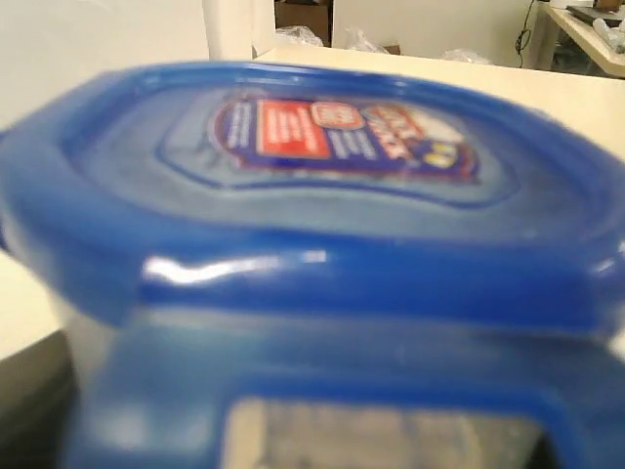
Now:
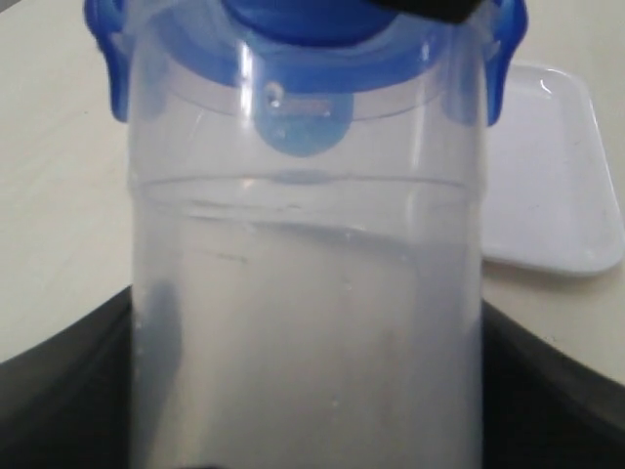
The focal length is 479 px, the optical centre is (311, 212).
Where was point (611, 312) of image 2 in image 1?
out of view
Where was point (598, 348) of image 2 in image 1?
out of view
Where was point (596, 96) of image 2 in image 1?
out of view
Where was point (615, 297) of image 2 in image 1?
out of view
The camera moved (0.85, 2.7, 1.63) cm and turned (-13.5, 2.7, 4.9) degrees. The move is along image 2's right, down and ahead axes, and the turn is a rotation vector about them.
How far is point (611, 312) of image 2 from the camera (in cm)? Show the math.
Match in image 1: out of view, so can't triangulate
Depth: about 21.1 cm
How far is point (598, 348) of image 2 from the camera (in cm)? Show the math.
Match in image 1: out of view, so can't triangulate
Depth: about 19.9 cm
